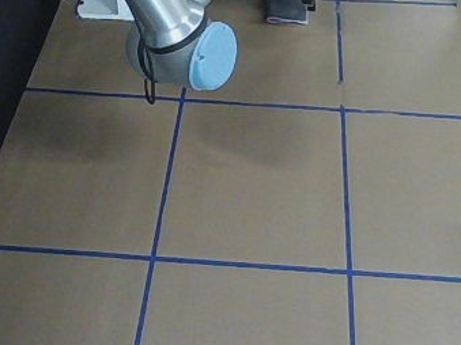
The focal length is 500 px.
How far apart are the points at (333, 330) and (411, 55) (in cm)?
75.1
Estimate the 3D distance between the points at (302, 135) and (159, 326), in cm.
52.4
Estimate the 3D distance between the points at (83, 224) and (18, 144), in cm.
27.8
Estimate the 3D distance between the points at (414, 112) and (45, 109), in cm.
90.7
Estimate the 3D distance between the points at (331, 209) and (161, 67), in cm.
49.1
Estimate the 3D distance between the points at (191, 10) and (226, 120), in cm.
45.0
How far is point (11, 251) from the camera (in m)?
1.03
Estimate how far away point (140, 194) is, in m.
1.11
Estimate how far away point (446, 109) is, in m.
1.24
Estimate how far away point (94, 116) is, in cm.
123.1
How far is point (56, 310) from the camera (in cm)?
96.5
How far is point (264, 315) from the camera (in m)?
0.96
